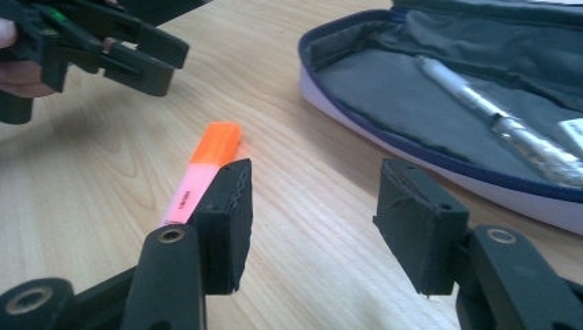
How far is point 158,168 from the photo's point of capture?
0.22m

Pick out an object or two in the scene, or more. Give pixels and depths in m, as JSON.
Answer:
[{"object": "highlighter", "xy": [208, 165], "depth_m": 0.188}, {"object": "silver pen", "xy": [523, 140], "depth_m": 0.167}]

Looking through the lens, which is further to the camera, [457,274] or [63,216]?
[63,216]

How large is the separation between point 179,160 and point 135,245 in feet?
0.22

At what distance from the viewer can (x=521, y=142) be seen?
6.60 inches

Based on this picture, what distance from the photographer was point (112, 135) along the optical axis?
0.838 ft

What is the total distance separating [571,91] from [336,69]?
0.507 feet

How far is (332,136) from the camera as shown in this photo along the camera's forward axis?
21.0 cm

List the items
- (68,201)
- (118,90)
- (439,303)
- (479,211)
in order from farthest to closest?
(118,90) → (68,201) → (479,211) → (439,303)

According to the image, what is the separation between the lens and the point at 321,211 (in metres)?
0.17

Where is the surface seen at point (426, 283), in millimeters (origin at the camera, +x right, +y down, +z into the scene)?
(34, 30, 75)

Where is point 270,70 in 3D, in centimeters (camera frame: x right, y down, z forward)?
(-2.0, -8.8, 28.2)

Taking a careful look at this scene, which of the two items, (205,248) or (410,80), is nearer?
(205,248)

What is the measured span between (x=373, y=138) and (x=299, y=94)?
9.4 cm

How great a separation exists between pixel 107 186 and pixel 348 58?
0.21 m

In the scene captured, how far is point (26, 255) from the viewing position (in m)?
0.18

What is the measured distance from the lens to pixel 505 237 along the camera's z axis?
66 millimetres

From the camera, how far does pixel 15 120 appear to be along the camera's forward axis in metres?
0.25
